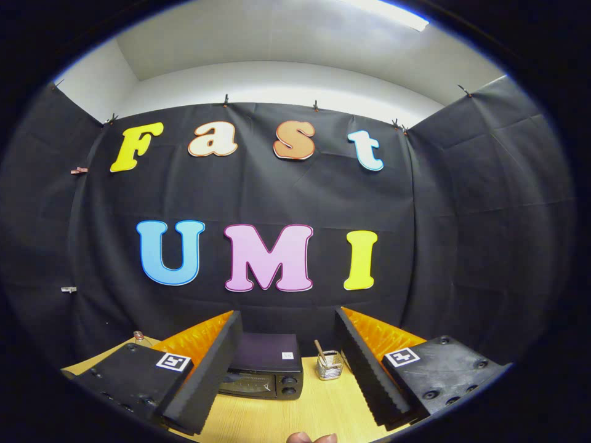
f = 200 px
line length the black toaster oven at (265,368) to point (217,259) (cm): 55
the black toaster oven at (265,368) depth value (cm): 36
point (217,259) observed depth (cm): 79
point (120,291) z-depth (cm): 66
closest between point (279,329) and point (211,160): point (279,329)
